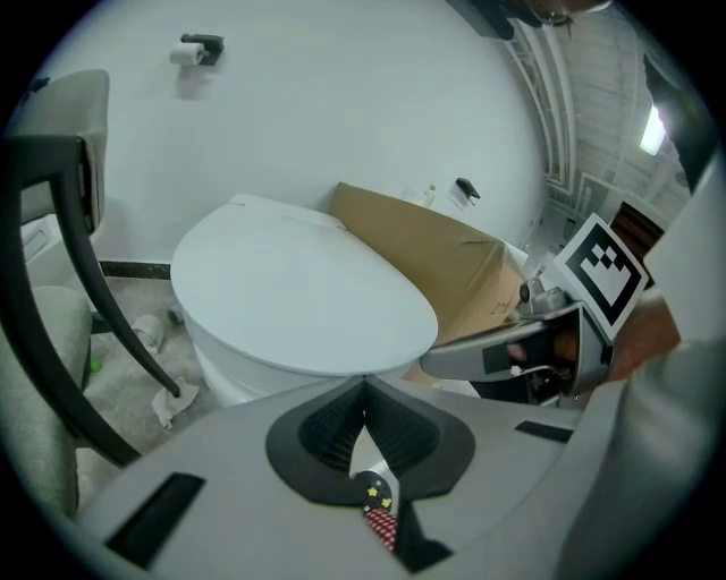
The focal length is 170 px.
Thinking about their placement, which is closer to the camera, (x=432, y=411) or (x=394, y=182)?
(x=432, y=411)

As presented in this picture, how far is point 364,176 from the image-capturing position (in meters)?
0.823

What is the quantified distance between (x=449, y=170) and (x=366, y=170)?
0.677 m

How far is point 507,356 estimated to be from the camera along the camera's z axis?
0.098 m

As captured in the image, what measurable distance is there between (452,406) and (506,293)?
1.400 ft

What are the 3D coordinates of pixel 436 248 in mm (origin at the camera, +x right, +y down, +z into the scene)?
(158, -88, 338)

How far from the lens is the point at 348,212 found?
65.1cm

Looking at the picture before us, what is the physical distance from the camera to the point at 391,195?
37.78 inches

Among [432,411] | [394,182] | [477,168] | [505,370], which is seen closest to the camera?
[432,411]

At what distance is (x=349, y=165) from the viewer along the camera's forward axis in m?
0.759

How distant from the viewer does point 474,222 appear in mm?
1491

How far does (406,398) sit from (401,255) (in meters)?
0.378

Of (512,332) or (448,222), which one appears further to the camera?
(448,222)

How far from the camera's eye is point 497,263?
25.3 centimetres

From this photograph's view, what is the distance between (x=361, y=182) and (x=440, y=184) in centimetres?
63.4

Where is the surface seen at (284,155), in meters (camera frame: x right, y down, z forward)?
(-0.336, -0.598, 0.609)

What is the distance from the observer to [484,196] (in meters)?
1.325
